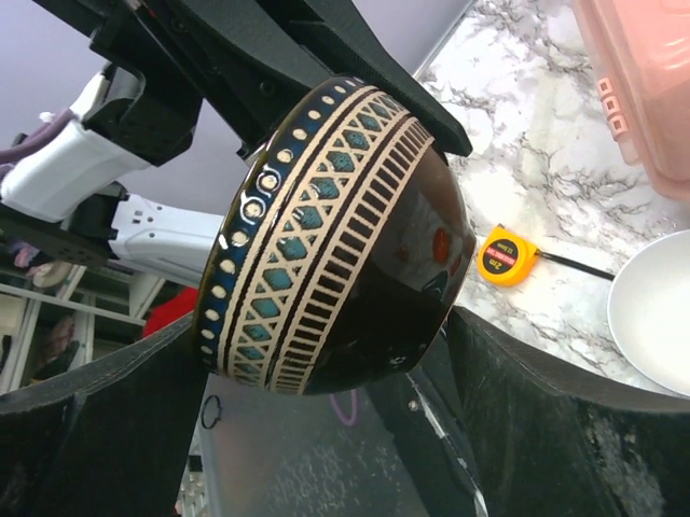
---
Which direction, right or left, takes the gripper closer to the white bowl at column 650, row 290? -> right
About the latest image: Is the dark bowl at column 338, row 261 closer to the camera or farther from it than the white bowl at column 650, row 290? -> closer
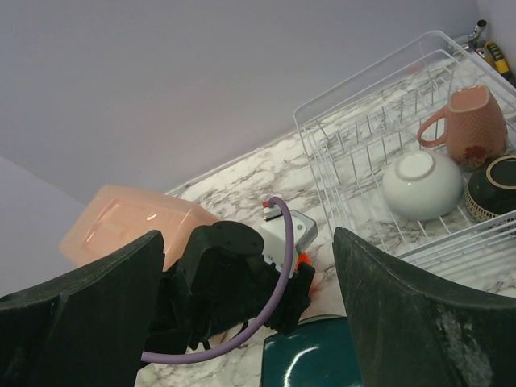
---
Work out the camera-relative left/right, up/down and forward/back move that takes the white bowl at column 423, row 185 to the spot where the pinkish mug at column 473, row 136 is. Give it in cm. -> right by 6.7cm, then up by 7.0cm, then back by 0.9cm
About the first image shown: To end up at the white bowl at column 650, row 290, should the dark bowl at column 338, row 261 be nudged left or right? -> right
